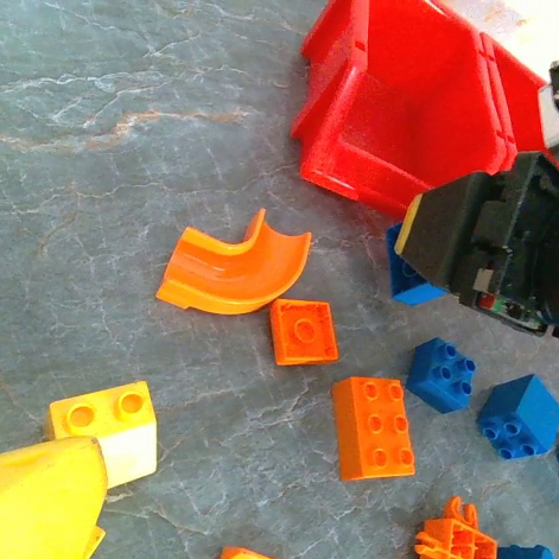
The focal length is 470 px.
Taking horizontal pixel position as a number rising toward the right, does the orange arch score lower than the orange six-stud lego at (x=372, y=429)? Yes
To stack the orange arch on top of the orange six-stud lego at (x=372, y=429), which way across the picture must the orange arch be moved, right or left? Right
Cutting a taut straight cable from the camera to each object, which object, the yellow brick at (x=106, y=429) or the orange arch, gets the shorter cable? The yellow brick
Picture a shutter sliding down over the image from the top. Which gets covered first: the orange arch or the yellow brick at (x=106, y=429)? The orange arch
